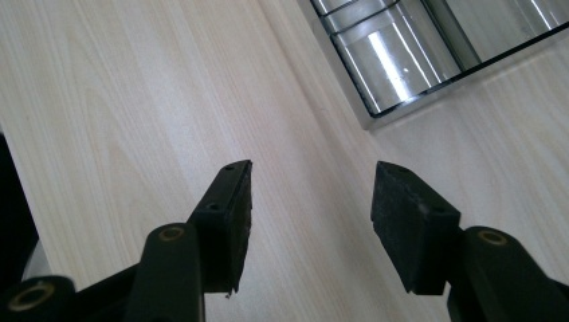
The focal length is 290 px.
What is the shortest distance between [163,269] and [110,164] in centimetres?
15.9

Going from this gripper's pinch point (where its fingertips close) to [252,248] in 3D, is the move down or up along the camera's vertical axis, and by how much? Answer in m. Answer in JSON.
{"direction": "down", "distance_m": 0.045}

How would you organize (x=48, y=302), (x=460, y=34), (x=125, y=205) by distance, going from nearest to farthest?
1. (x=48, y=302)
2. (x=460, y=34)
3. (x=125, y=205)

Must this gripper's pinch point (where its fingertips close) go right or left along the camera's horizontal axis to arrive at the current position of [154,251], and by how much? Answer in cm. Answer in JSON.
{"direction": "left", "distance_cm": 3.6}

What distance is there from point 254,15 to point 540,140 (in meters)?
0.17

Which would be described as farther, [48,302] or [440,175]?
[440,175]

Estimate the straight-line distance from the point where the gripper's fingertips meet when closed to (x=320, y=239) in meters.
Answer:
0.07

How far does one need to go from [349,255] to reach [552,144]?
122 millimetres

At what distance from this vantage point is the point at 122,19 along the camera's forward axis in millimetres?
193

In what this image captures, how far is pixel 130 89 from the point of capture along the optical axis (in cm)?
18.8

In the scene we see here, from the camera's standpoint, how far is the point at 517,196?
15.3cm

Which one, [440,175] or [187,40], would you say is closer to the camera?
[440,175]

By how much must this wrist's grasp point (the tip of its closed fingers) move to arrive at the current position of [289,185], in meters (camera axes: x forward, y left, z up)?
(0.057, 0.006, -0.008)

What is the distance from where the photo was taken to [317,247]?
0.542 ft

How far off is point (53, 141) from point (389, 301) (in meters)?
0.23

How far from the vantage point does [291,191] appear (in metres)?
0.17

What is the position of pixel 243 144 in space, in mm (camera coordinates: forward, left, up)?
(175, 24, 10)

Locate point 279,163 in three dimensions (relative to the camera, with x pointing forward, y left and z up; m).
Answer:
(0.171, 0.002, -0.001)

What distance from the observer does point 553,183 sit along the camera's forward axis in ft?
0.50

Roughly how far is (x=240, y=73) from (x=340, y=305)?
14.7 centimetres

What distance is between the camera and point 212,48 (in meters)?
0.18

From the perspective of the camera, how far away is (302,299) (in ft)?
0.54

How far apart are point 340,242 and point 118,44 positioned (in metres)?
0.19

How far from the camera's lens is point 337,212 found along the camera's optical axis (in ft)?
0.54

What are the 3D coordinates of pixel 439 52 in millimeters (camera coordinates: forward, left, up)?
(162, -87, 60)

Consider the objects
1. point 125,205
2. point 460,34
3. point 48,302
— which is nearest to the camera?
point 48,302

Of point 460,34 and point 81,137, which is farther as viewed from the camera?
point 81,137
